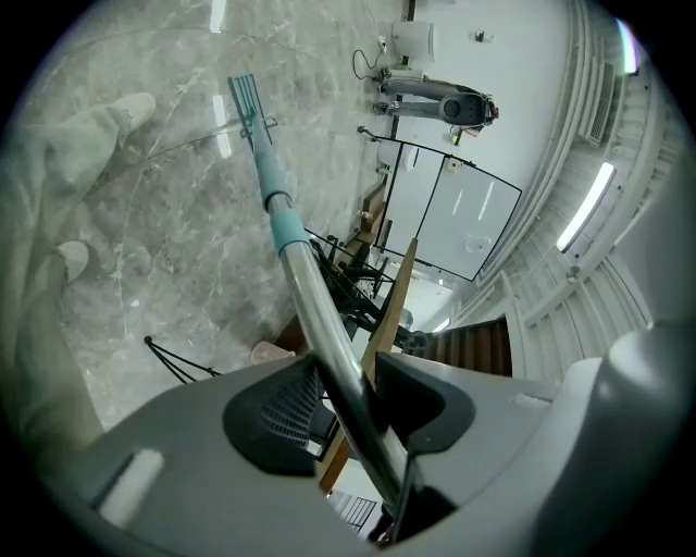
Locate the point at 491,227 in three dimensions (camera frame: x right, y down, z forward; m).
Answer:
(1.556, -0.541, 1.421)

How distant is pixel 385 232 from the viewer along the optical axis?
3.51 m

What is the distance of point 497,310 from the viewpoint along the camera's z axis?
7.443 ft

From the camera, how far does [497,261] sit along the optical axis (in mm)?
2510

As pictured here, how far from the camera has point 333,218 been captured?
1.54 m

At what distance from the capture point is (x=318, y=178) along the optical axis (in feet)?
3.46

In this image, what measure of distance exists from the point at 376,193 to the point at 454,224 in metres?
1.36

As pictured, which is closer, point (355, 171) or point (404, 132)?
point (355, 171)

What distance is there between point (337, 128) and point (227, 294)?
132.1 centimetres

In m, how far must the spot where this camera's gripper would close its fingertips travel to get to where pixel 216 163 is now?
0.74

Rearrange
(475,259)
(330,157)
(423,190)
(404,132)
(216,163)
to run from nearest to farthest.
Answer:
(216,163) → (330,157) → (475,259) → (404,132) → (423,190)

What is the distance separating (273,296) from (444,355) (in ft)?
10.71

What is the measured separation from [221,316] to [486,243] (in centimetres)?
243.3

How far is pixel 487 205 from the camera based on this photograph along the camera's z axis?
1325 mm

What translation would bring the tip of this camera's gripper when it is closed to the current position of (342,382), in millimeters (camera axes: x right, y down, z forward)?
(-12, 4, -29)

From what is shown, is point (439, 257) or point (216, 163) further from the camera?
point (439, 257)

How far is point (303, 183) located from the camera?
3.073 feet

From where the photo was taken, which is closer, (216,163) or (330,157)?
(216,163)

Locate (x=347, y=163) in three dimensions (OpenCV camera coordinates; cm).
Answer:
(-0.9, -105.5, 134.5)

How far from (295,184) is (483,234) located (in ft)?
6.30

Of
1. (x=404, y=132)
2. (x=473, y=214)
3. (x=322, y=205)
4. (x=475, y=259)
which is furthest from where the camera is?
(x=404, y=132)

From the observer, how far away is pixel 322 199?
1224 mm

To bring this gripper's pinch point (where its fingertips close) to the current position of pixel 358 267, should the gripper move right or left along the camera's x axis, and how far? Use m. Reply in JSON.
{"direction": "right", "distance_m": 0.068}

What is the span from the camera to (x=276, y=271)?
1.04 m

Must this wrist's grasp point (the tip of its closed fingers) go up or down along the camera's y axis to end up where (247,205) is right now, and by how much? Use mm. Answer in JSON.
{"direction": "up", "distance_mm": 381}

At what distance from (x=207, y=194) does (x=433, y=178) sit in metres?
3.16

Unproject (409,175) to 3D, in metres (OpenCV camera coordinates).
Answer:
(1.094, -1.829, 2.575)
